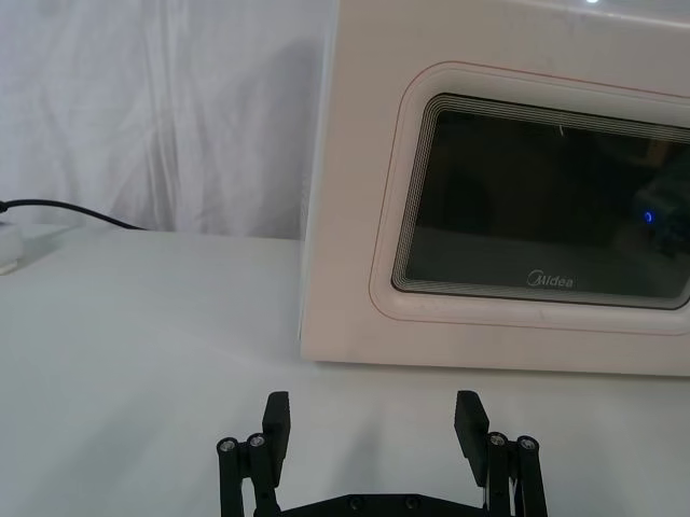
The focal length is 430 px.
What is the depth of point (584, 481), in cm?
24.5
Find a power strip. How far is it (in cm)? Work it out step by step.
Position in the image: (11, 236)
Endpoints: (11, 224), (11, 270)
Size in pixels = 270 − 224 = 46 px
True size ≈ 4.5 cm
Distance from the camera = focal length × true size / size in pixels = 430 × 4.5 / 46 = 42.1 cm
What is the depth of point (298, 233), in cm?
60.9
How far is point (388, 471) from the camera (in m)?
0.24
